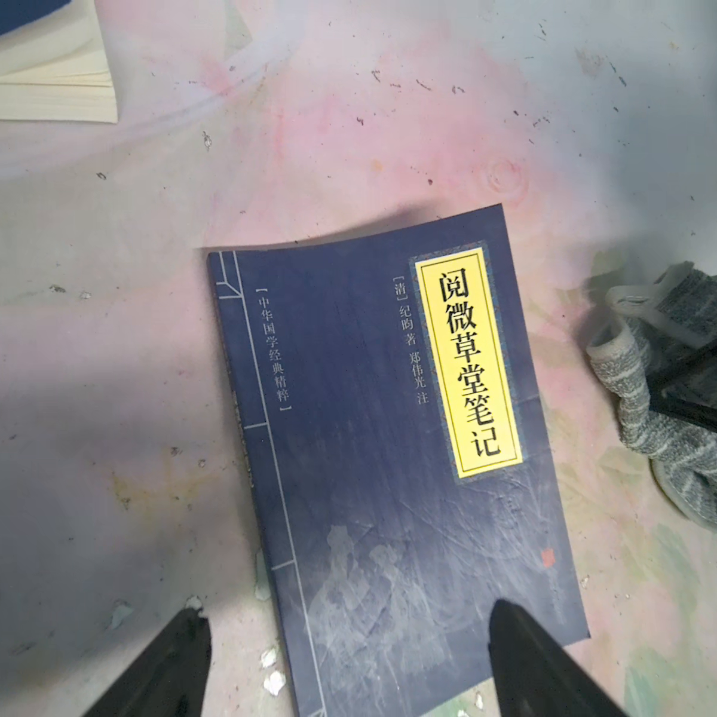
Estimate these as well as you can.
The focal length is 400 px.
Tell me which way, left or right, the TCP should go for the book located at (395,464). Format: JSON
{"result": "right"}
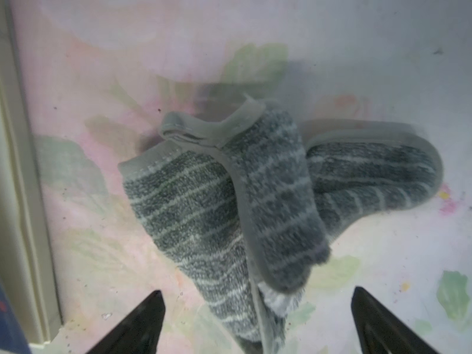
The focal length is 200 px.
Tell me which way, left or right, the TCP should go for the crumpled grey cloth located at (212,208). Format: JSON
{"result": "left"}
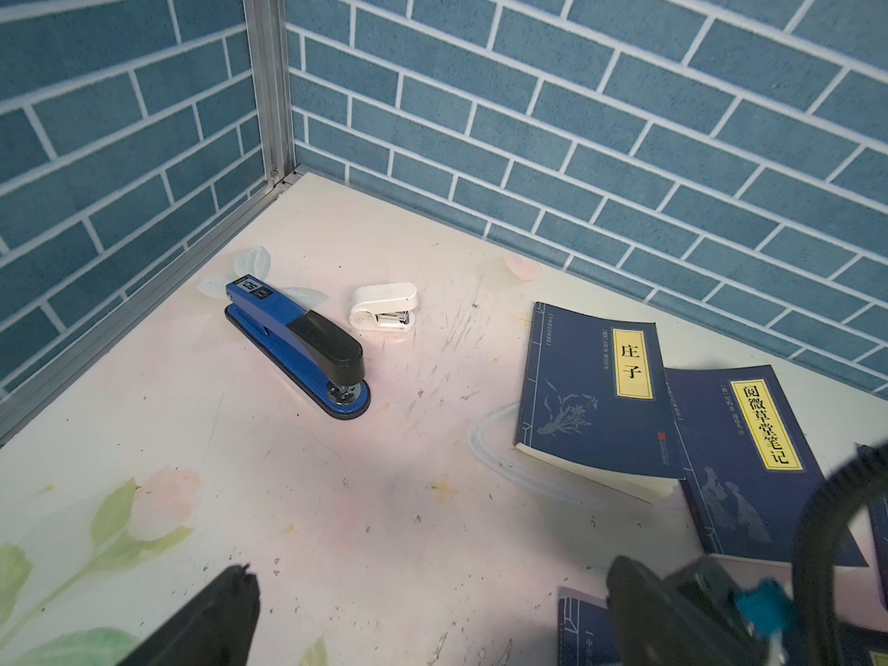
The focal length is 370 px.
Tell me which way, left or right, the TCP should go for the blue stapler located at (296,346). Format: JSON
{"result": "left"}
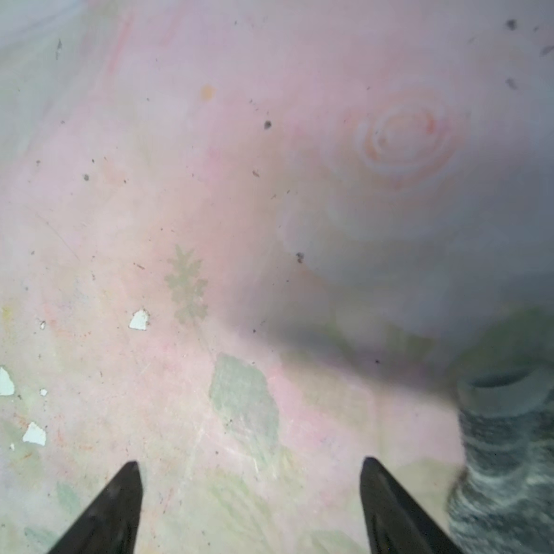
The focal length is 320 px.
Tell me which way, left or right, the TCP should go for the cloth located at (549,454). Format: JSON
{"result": "right"}
